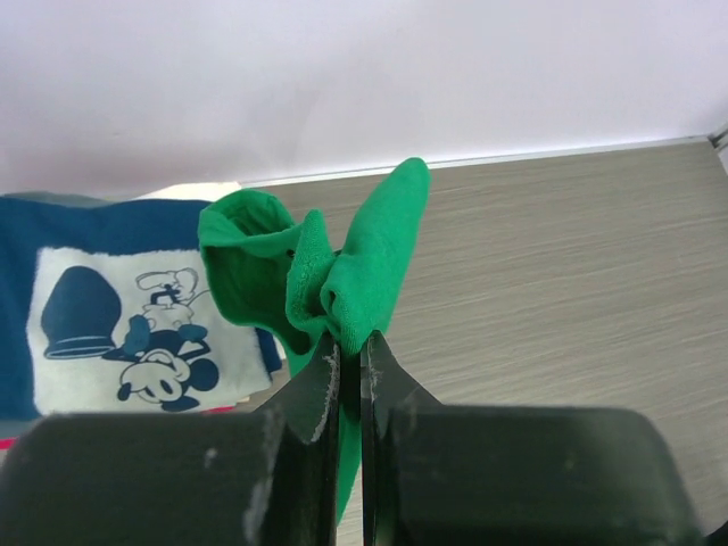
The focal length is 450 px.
### Is the bright green t-shirt located at (x=370, y=256) nearer the camera than point (x=25, y=242), or is it the reverse?
bright green t-shirt located at (x=370, y=256)

### Is the navy t-shirt located at (x=108, y=245) nearer the camera than point (x=414, y=127), or is it the reverse?
navy t-shirt located at (x=108, y=245)

### Is point (x=312, y=44) nearer the camera than point (x=685, y=46), or is it the reverse?
point (x=312, y=44)

### Is point (x=631, y=189) nearer the camera than point (x=280, y=127), or is it the reverse?
point (x=280, y=127)

### Find the distance between the bright green t-shirt located at (x=370, y=256) and the navy t-shirt located at (x=108, y=245). Give it in centimeters.
33.2

### Tell me the distance from the camera to point (x=239, y=163). Give it in centimeters.
58.1

